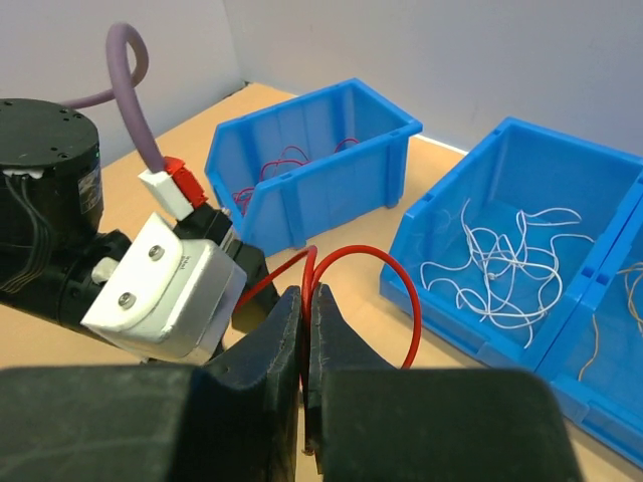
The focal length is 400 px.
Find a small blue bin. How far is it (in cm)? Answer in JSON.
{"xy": [349, 178], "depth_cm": 45.3}
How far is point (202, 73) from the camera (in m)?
0.77
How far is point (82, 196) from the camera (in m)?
0.18
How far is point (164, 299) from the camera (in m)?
0.14
